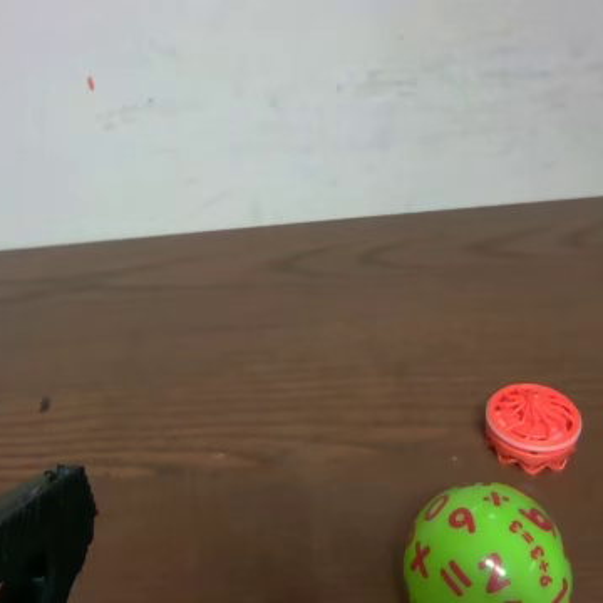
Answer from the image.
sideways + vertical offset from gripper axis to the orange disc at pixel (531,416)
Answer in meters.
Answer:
right by 0.11, down by 0.12
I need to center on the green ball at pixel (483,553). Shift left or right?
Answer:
right
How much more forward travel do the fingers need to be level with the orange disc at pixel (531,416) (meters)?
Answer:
0.18
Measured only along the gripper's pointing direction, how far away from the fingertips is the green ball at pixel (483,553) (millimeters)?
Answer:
66
